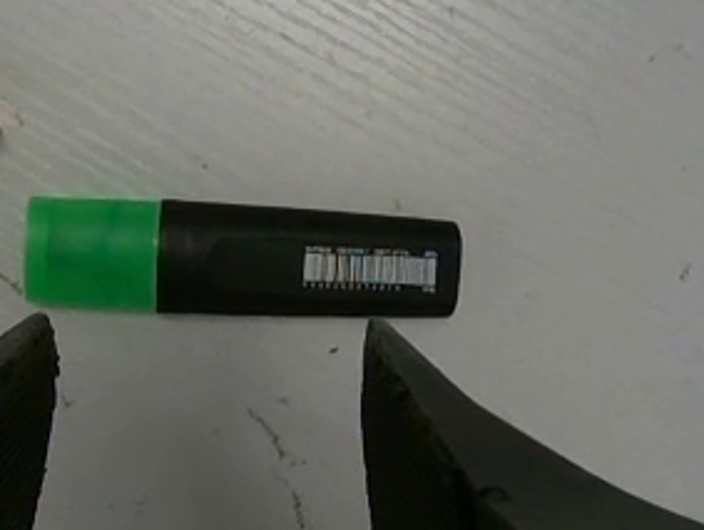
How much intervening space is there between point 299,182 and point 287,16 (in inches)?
1.62

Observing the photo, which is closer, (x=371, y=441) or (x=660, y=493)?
(x=371, y=441)

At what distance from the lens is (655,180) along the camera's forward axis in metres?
0.253

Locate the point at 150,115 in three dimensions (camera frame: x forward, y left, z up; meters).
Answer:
(0.237, 0.050, 0.037)

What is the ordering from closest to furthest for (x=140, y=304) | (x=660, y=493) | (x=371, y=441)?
(x=371, y=441)
(x=140, y=304)
(x=660, y=493)

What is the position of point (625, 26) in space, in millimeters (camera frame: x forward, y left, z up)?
(247, -67, 59)

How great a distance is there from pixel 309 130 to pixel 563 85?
0.064 meters

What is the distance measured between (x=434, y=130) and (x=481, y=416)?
0.146 m

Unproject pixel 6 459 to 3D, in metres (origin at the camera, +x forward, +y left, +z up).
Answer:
(0.115, 0.042, -0.024)

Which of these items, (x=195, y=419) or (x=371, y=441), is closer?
(x=371, y=441)

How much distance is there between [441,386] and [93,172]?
0.146m

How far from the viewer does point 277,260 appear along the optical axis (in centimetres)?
23.1

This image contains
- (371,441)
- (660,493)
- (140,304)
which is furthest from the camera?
(660,493)

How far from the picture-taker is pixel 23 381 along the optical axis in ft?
0.406

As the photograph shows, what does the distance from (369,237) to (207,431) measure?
0.066 m

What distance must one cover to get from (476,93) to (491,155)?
16 mm

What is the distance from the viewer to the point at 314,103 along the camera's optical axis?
0.241 metres

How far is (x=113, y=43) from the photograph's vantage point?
234 mm

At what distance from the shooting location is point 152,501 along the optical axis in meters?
0.250

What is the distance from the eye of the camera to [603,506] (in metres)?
0.085

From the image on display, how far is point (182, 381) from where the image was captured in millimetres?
247

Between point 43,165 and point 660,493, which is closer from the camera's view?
point 43,165

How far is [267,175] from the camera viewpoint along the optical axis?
242mm
